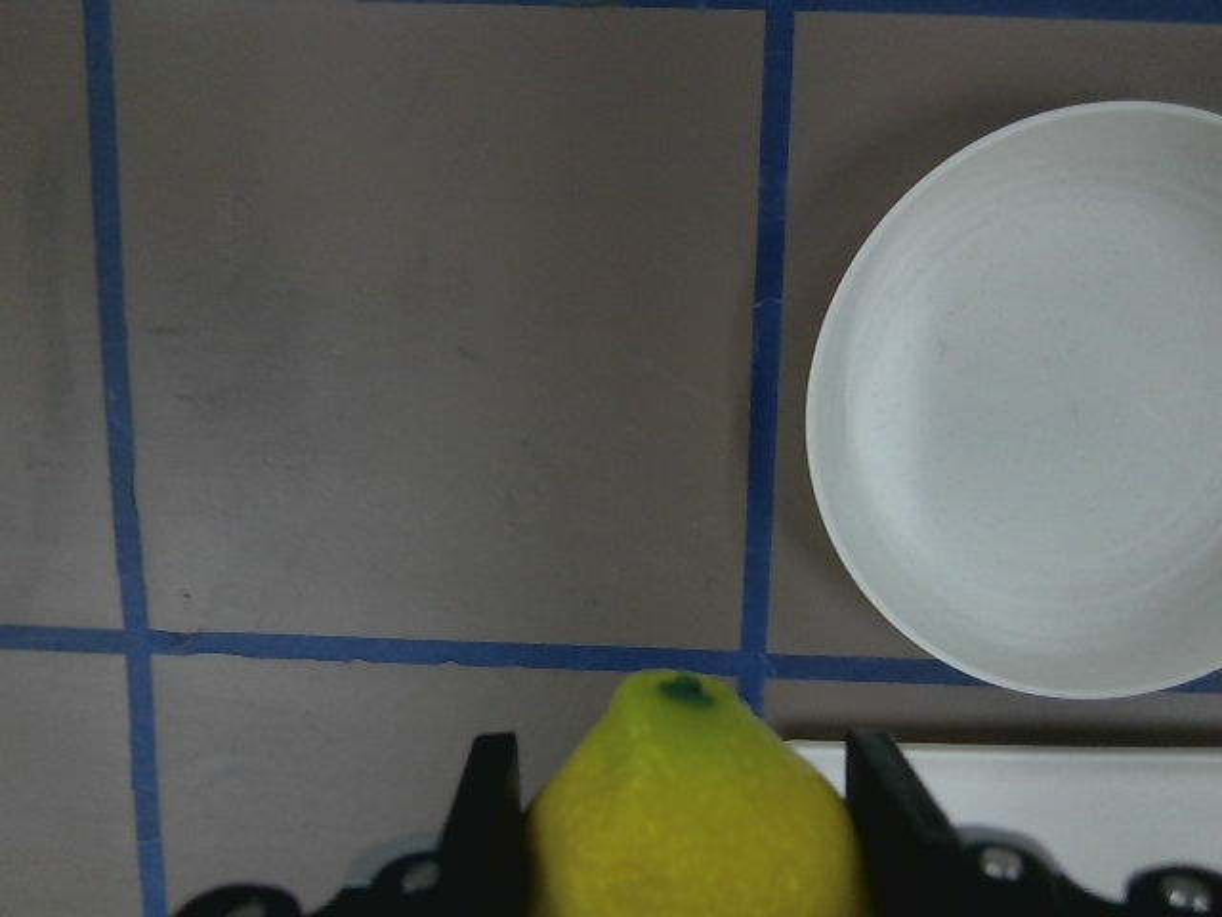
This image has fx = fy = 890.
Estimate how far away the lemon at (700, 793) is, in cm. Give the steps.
True size ≈ 4.6 cm
Opposite edges: (539, 793), (837, 793)
Size in the image = 837 - 539 = 298 px
Distance from the camera = focal length * true size / size in the image = 890 * 4.6 / 298 = 13.7 cm
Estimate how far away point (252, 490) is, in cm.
33.3
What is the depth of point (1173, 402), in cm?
31.4
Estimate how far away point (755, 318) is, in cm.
31.6
